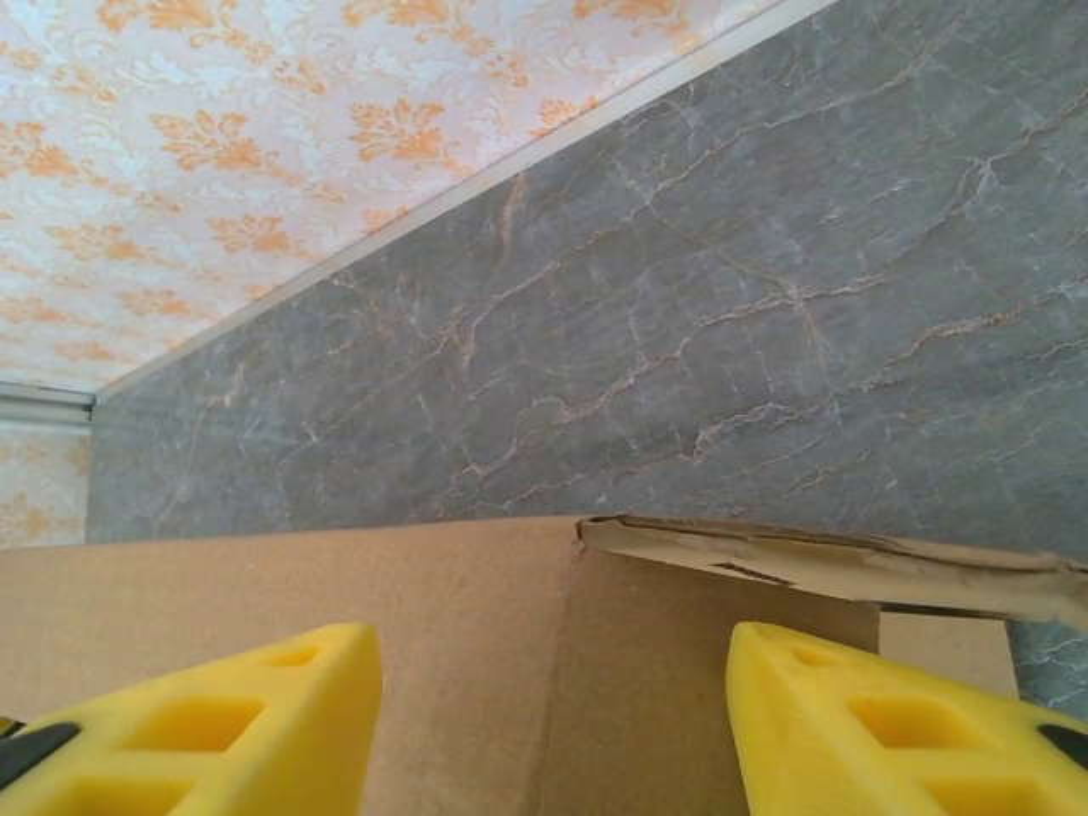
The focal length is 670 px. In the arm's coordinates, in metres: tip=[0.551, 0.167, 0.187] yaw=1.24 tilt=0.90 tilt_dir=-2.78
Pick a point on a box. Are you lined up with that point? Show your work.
Box: pixel (553, 646)
Where the gripper would land if lowered straight down: (555, 651)
Offset right in the picture ≈ 0.000 m
Offset up in the picture ≈ 0.001 m
Picture right, in the arm's axes = (cos(yaw), sin(yaw)) = (cos(1.24), sin(1.24)) = (0.325, 0.946)
Picture up, in the arm's axes = (-sin(yaw), cos(yaw)) = (-0.946, 0.325)
Move = offset right × picture right + offset up × picture up = 0.000 × (0.325, 0.946) + 0.001 × (-0.946, 0.325) = (-0.001, 0.000) m
Goal = tip + move = (0.551, 0.167) + (-0.001, 0.000) = (0.550, 0.167) m
Length of the move = √((-0.001)² + 0.000²) = 0.001 m
Lined up (within 0.02 m)? 0.001 < 0.02, so yes
